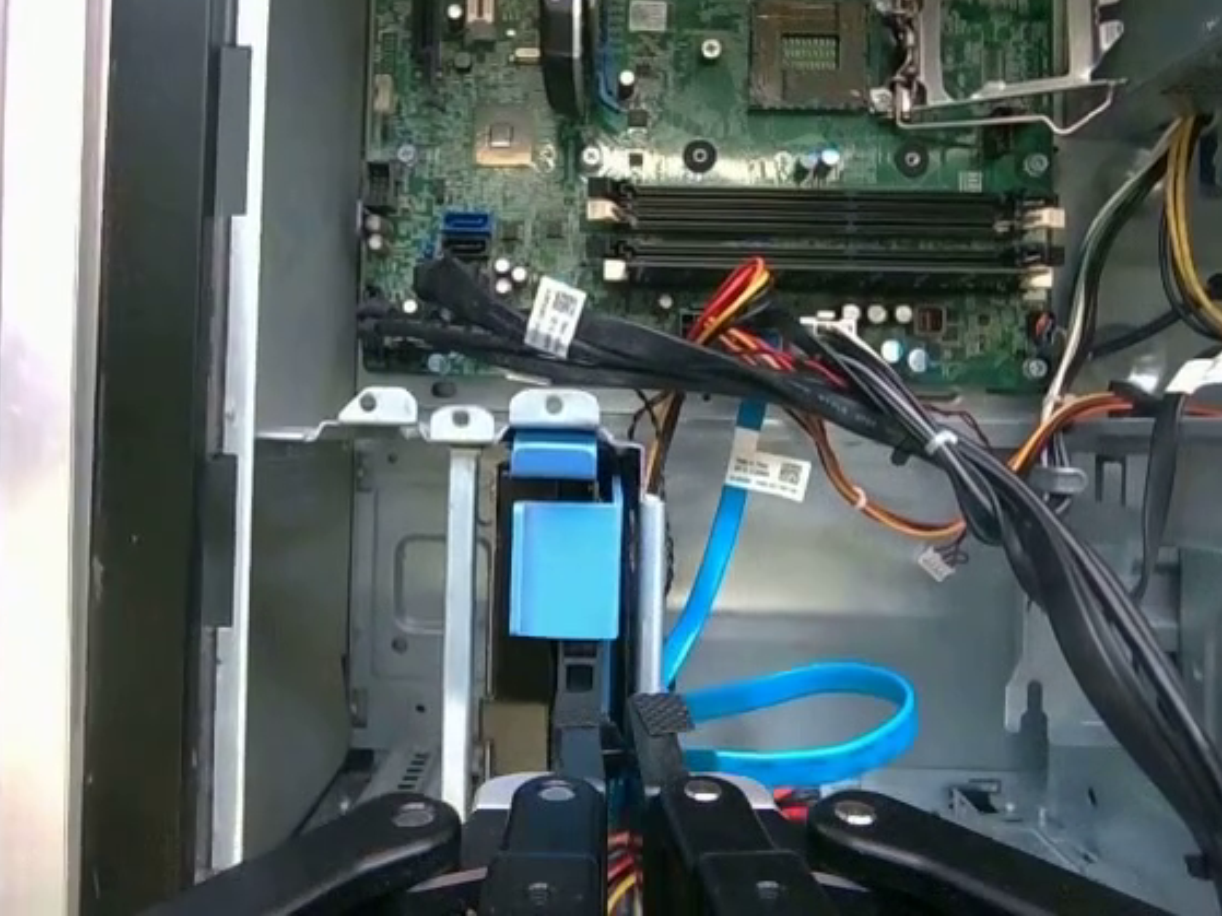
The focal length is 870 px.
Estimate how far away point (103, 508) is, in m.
0.154
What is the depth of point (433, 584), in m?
0.322
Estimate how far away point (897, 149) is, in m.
0.307
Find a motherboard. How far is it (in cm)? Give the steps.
Position in the image: (827, 110)
Opposite edges: (368, 128), (1050, 128)
Span in the image = 1050 - 368 = 682 px
Real span ≈ 24.1 cm
Distance from the camera = focal length × real span / span in the image = 870 × 24.1 / 682 = 30.7 cm
